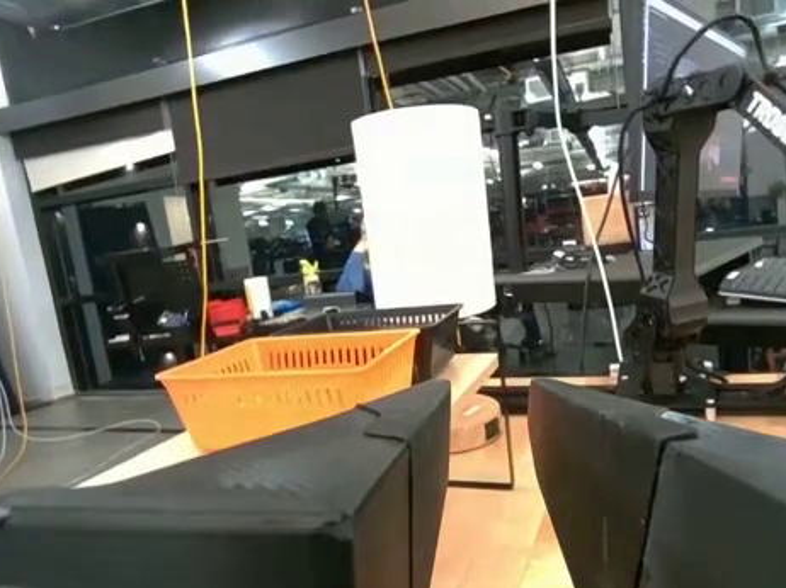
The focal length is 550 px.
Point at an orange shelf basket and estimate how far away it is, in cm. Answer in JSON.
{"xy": [274, 383], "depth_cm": 36.9}
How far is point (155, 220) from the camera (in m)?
3.458
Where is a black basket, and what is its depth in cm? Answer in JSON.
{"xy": [441, 347], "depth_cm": 49.4}
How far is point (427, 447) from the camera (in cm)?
7.3
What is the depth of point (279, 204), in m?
3.359
